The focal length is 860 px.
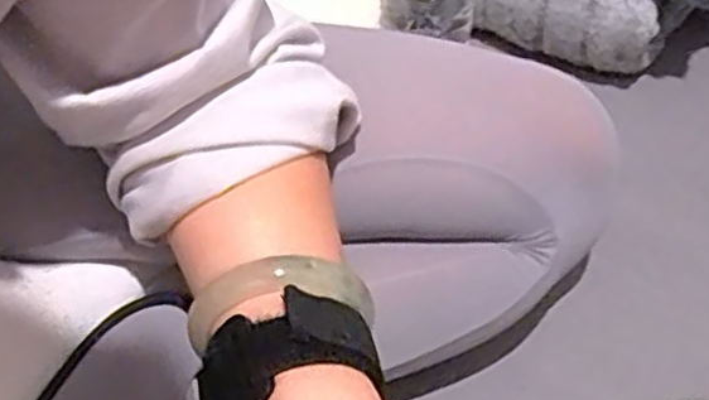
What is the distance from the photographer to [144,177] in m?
0.35

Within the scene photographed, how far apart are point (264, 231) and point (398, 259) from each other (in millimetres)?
108

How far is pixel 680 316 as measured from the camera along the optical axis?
19.51 inches

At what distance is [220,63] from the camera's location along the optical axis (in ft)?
1.07

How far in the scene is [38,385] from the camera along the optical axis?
0.38 metres

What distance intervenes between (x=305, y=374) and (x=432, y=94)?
190 mm

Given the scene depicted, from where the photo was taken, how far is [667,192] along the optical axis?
560mm

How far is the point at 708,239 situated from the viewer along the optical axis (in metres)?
0.54

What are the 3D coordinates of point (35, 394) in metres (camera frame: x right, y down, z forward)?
(-0.142, 0.086, 0.381)

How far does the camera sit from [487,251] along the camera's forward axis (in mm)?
413

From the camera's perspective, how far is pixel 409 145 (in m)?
0.41

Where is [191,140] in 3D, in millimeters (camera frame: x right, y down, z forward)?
(-65, -23, 335)

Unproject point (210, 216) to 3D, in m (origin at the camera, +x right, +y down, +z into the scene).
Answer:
(-0.056, 0.006, 0.329)

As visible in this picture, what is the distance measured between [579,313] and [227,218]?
248 mm

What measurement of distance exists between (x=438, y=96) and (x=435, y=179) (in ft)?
0.15

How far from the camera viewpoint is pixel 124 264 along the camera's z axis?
1.398 feet

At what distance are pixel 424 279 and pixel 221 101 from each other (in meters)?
0.14

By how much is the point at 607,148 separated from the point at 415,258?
0.12 meters
